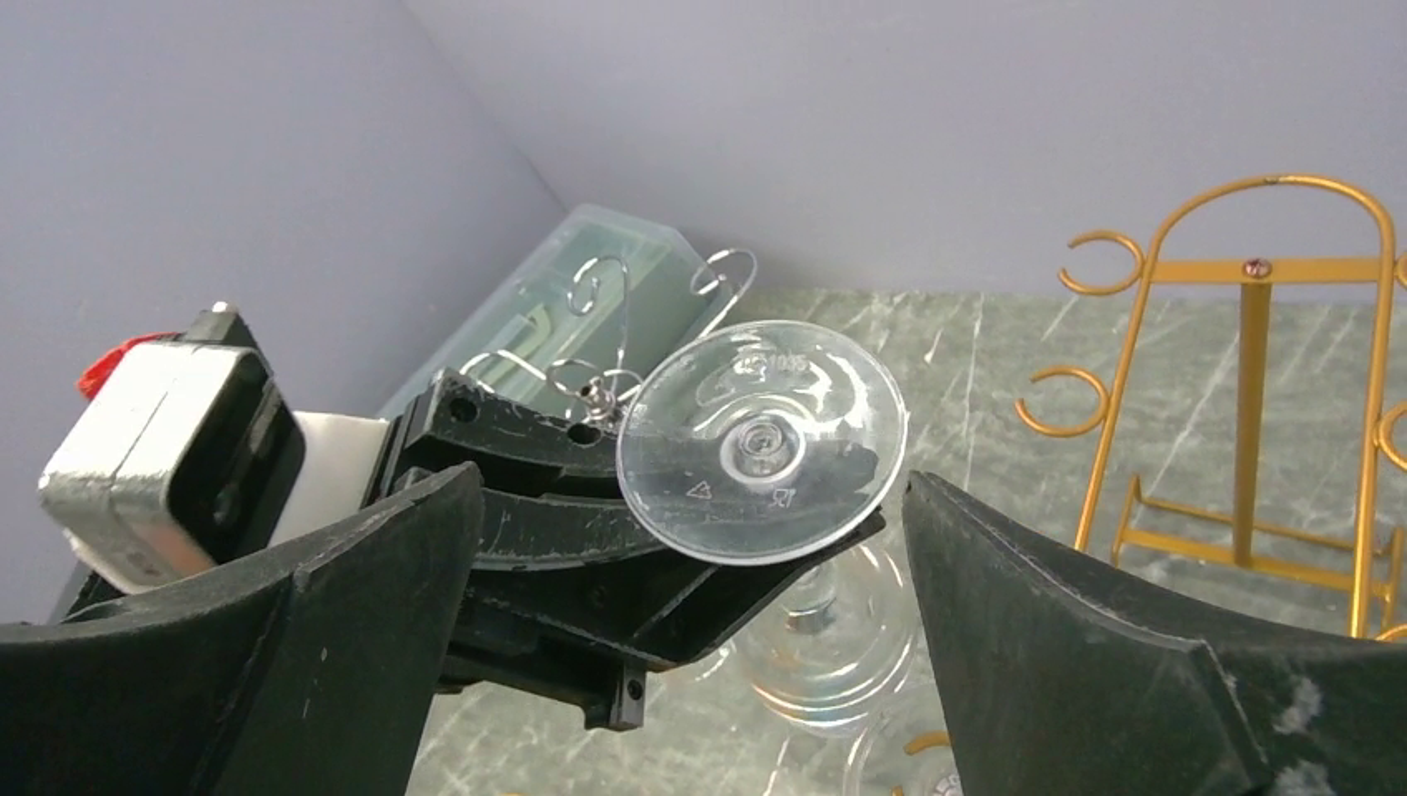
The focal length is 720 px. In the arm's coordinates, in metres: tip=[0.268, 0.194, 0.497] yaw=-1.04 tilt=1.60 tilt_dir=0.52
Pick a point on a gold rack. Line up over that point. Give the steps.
Gold rack: at (1258, 274)
Where the gripper would land: (720, 518)
Error right in the picture ~ 0.172 m
Error up in the picture ~ 0.140 m
Picture right, in the arm's axes = (cos(yaw), sin(yaw)) = (cos(-1.04), sin(-1.04)) = (0.506, -0.862)
Picture up, in the arm's axes = (-sin(yaw), cos(yaw)) = (0.862, 0.506)
Move = error right * picture right + error up * picture up = 0.172 * (0.506, -0.862) + 0.140 * (0.862, 0.506) = (0.208, -0.077) m
Goal = tip + move = (0.268, 0.194) + (0.208, -0.077) = (0.476, 0.117) m
Length of the move = sqrt(0.208**2 + (-0.077)**2) = 0.222 m
Lined up before the move (within 0.02 m)? 0.222 >= 0.02, so no
